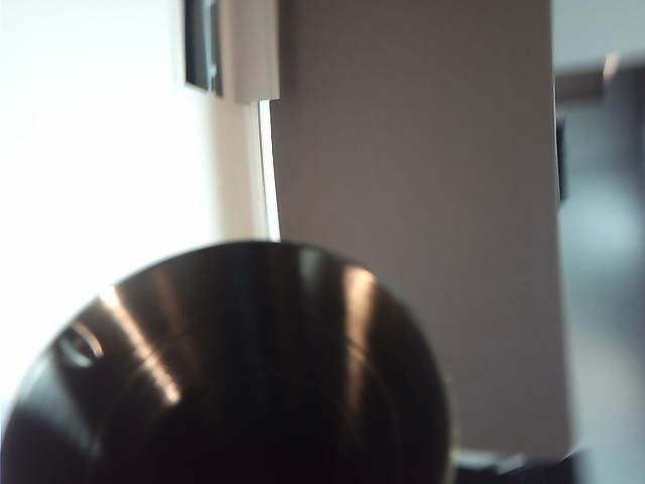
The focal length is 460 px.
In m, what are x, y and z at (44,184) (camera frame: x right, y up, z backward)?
(-0.200, 0.040, -0.326)

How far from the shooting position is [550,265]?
0.452 m

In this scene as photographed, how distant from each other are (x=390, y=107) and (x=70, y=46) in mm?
307

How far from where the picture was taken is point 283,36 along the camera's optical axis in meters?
0.554

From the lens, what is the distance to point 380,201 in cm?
51.8

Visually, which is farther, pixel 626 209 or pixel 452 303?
pixel 626 209

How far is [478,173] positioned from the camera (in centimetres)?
47.2

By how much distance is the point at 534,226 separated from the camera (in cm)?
45.4

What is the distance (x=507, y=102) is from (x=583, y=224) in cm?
125.7

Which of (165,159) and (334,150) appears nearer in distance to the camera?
(165,159)

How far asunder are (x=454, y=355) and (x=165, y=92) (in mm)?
399

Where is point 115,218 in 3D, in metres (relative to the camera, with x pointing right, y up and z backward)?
(-0.177, 0.018, -0.382)

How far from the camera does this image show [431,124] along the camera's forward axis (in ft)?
1.601

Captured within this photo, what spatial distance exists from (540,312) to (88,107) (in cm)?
44.7

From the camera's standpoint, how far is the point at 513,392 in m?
0.477

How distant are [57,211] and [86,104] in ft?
0.289

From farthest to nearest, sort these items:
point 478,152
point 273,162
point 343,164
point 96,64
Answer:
1. point 273,162
2. point 343,164
3. point 478,152
4. point 96,64

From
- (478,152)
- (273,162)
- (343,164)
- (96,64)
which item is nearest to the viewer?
(96,64)

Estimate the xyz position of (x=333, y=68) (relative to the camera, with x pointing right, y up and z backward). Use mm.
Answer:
(6, 199, -530)

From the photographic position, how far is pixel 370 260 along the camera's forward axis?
529 mm

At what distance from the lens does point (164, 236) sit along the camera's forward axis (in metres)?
0.434

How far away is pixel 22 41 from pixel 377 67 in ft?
1.094

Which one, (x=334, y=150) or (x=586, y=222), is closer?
(x=334, y=150)
